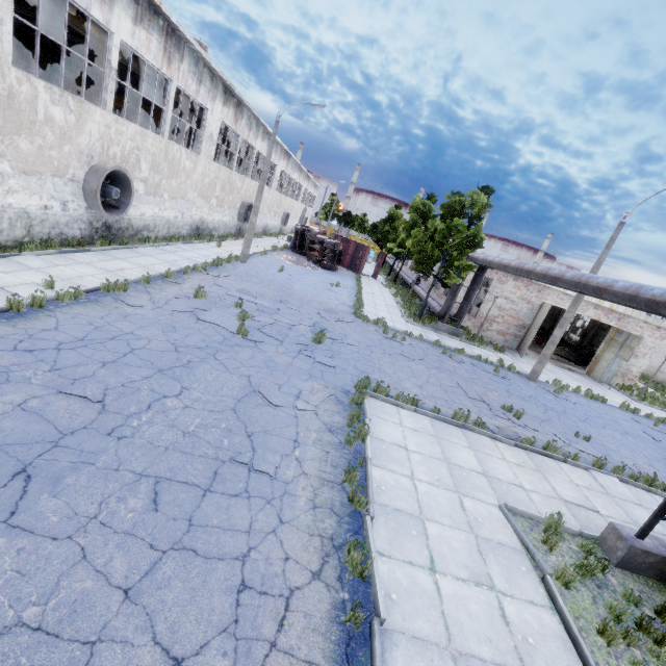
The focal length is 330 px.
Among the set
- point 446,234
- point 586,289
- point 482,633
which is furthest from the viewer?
point 446,234

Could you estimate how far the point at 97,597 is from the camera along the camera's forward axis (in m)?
3.48

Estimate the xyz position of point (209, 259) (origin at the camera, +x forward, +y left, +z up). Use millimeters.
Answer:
(19578, 7250, 4313)

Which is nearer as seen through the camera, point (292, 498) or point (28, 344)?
point (292, 498)

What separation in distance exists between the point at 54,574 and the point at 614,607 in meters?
7.99

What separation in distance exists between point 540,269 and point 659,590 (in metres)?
9.71

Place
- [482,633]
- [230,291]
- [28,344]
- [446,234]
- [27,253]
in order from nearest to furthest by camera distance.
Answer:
[482,633], [28,344], [27,253], [230,291], [446,234]

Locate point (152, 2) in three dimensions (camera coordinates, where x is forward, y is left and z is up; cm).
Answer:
(1332, 722, 1322)

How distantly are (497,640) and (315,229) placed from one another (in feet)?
109

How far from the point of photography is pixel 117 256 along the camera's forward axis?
14.4 metres

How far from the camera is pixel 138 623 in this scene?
3400 millimetres

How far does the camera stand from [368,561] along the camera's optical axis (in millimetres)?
4465

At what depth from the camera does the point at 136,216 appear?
670 inches

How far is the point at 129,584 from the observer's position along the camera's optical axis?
3.68 m

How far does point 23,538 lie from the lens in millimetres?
3754

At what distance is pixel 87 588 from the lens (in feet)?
11.6

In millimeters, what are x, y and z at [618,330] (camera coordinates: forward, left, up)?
(23047, -19770, 180)

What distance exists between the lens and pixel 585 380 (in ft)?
75.4

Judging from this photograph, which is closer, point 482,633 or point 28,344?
point 482,633

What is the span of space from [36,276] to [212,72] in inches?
644

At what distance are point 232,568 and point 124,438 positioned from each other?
2.83 meters

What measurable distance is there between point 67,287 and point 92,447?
7.18 metres

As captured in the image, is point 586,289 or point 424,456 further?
point 586,289
